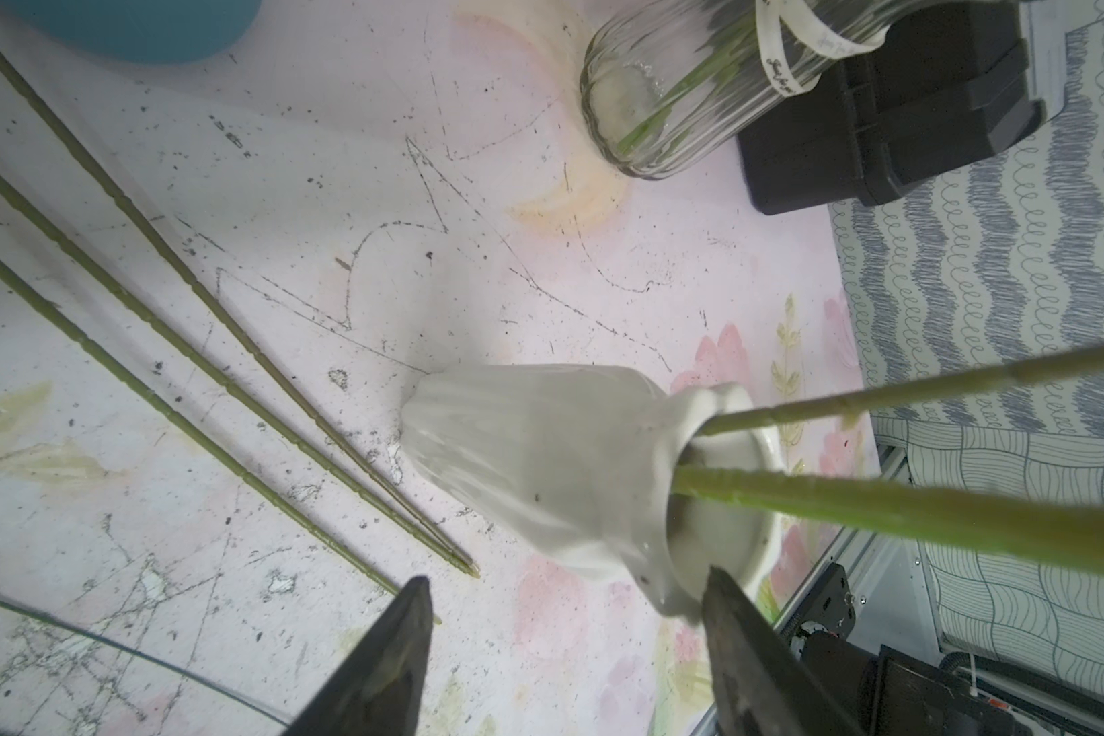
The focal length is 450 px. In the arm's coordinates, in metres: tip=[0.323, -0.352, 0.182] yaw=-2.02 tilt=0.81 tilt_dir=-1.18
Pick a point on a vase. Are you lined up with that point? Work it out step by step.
Vase: pixel (678, 87)
Where the gripper would land if lowered vertically: (383, 479)
Offset right in the image ≈ 0.133 m
Offset up in the image ≈ 0.202 m
Image right, in the arm's axes = (cos(yaw), sin(yaw)) = (cos(-2.02), sin(-2.02)) = (-0.434, -0.901)
Image up, in the arm's axes = (-sin(yaw), cos(yaw)) = (0.901, -0.434)
Move = offset right * image right + offset up * image up = 0.133 * (-0.434, -0.901) + 0.202 * (0.901, -0.434) = (0.124, -0.208) m
Target = tip + move = (0.323, -0.352) + (0.124, -0.208) = (0.447, -0.560) m
Distance to move = sqrt(0.124^2 + (-0.208)^2) = 0.242 m
Lined up (within 0.02 m)? 0.242 >= 0.02, so no
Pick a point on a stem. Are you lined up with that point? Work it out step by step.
Stem: pixel (449, 552)
Where the gripper would land if lowered vertically: (383, 479)
Offset right in the image ≈ 0.037 m
Offset up in the image ≈ -0.040 m
Image right, in the arm's axes = (cos(yaw), sin(yaw)) = (cos(-2.02), sin(-2.02)) = (-0.434, -0.901)
Image up, in the arm's axes = (-sin(yaw), cos(yaw)) = (0.901, -0.434)
Move = offset right * image right + offset up * image up = 0.037 * (-0.434, -0.901) + (-0.040) * (0.901, -0.434) = (-0.052, -0.016) m
Target = tip + move = (0.323, -0.352) + (-0.052, -0.016) = (0.271, -0.368) m
Distance to move = sqrt((-0.052)^2 + (-0.016)^2) = 0.054 m
Lined up (within 0.02 m)? 0.054 >= 0.02, so no
